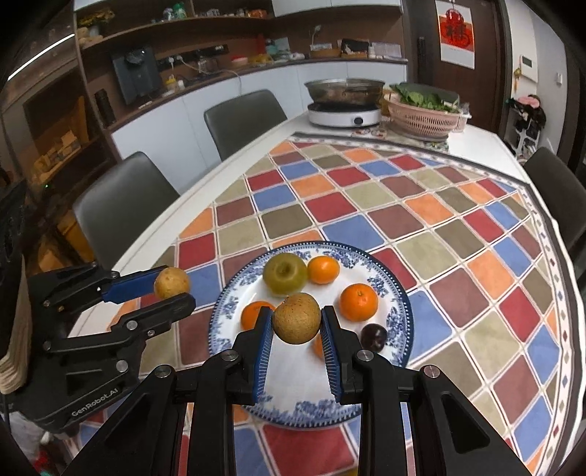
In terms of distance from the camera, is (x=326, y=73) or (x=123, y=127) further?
(x=326, y=73)

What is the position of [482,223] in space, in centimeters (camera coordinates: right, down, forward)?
(31.4, -4.9, 28.2)

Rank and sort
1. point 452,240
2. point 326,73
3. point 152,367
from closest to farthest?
point 152,367 → point 452,240 → point 326,73

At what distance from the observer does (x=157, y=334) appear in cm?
10.8

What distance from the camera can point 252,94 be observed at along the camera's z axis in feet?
2.454

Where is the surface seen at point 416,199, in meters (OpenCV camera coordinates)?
(0.206, -0.090, 0.341)

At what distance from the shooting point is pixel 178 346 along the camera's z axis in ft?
0.752

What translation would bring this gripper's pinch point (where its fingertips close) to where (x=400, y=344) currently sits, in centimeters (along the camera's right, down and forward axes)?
(9.8, 5.1, 5.7)

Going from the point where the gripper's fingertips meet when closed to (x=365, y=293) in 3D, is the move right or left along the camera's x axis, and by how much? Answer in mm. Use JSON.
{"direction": "right", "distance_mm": 65}

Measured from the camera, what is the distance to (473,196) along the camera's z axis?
329 mm

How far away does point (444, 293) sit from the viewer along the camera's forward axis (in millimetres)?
223

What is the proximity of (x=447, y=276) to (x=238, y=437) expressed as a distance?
0.295m

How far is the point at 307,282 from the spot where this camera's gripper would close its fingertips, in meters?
0.133

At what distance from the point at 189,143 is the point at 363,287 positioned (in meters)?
1.058

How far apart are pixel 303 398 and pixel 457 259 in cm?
25.6

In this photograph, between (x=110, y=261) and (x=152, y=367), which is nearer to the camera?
(x=152, y=367)

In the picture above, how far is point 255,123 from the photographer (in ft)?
2.544

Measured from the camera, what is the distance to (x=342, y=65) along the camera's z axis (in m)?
1.260

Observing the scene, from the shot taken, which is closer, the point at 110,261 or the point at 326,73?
the point at 110,261

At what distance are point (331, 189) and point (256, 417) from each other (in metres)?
0.361

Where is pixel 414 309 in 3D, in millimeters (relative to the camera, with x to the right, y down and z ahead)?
(130, 63, 219)

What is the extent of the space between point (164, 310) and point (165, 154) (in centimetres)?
98.1

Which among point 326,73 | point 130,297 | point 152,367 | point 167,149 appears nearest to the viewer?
point 130,297

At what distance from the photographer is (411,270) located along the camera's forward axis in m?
0.253

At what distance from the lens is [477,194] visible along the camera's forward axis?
33.2cm

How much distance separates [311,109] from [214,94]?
66.4 centimetres

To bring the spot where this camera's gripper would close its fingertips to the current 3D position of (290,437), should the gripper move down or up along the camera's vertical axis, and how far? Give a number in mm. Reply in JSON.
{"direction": "down", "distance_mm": 131}
